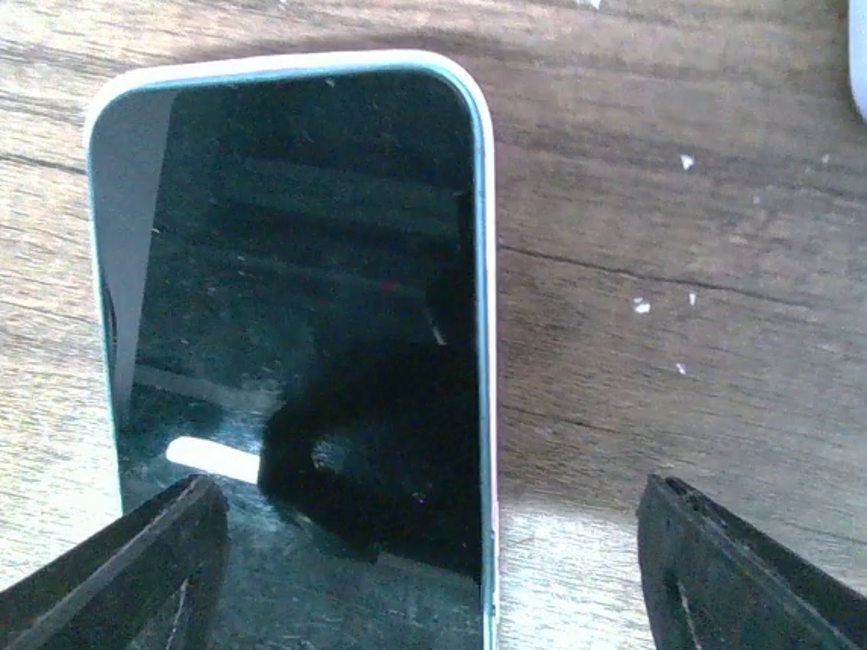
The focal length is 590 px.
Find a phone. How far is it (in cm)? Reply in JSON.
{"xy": [293, 208], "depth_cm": 10.6}
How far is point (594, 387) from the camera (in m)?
0.114
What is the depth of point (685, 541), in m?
0.075
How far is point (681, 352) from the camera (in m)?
0.111
